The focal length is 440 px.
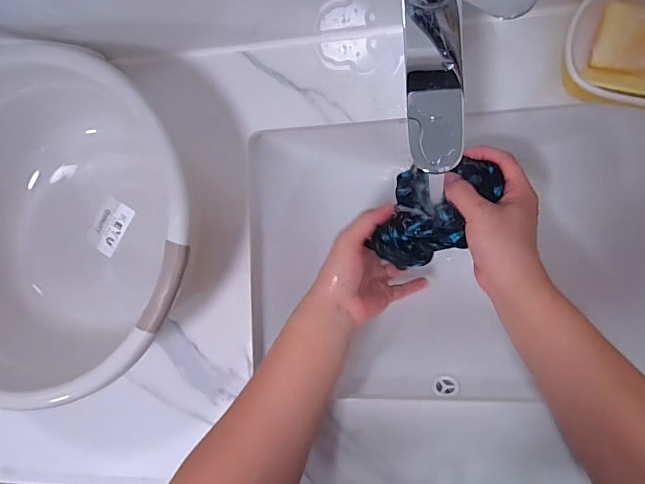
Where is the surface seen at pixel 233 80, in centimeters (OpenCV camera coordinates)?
(-9.5, -17.6, 48.2)

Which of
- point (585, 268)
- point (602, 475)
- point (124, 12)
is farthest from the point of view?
point (585, 268)

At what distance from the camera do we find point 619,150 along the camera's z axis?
43.4 cm

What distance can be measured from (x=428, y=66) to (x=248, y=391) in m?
0.314

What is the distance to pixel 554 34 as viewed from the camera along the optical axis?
1.315 feet

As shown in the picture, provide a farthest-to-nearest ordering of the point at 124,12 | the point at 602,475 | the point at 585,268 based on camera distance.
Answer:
the point at 585,268, the point at 124,12, the point at 602,475

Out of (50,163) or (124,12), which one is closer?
(124,12)

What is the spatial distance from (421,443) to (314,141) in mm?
354

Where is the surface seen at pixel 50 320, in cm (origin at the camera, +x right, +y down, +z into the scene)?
(-29.4, 8.4, 50.8)

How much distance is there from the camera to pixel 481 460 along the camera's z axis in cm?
42.6

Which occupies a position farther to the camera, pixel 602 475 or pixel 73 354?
pixel 73 354

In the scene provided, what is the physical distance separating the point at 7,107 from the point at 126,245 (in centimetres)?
17.7

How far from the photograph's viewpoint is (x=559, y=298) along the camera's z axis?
35.5cm

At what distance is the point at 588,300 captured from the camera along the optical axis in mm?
484

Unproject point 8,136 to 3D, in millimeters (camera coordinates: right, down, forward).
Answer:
(-327, -111, 482)

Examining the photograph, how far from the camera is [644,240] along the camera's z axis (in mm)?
418

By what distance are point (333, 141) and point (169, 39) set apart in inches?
8.33

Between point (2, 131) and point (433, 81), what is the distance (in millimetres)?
442

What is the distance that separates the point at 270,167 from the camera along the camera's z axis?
0.520 m

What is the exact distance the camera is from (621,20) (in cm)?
36.6

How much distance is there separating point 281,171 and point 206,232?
11.5 cm

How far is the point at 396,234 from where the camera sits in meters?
0.459
